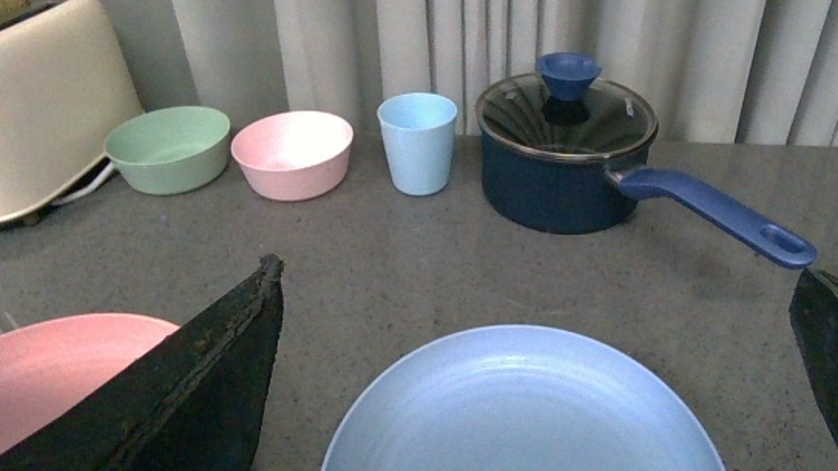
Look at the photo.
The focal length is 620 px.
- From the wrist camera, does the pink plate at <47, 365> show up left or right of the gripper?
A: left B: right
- A
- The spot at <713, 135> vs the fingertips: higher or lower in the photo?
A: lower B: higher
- B
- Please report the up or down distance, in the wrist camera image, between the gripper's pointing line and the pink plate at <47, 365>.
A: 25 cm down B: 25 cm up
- A
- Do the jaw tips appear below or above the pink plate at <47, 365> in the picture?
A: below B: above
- B
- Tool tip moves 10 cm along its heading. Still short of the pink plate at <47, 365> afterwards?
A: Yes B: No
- A
